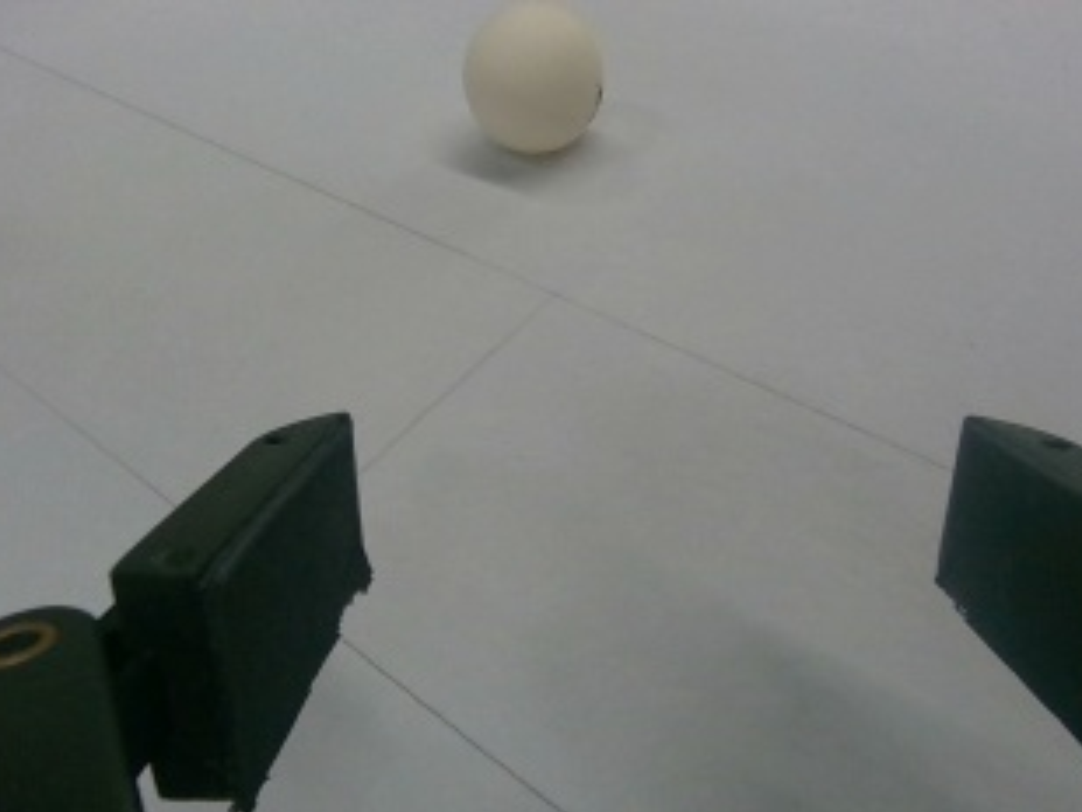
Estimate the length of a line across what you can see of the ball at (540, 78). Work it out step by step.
Real size ≈ 3.8 cm
Edge pixels: (463, 78), (604, 78)
Size in the image = 604 - 463 = 141 px
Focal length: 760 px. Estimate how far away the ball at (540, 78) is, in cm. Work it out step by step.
Distance from the camera = focal length × real size / size in the image = 760 × 3.8 / 141 = 20.5 cm
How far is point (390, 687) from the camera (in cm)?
12.5
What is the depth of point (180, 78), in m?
0.27
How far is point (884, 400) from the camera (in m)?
0.16
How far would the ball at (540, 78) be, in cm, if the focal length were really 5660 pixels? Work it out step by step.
Distance from the camera = focal length × real size / size in the image = 5660 × 3.8 / 141 = 152.5 cm
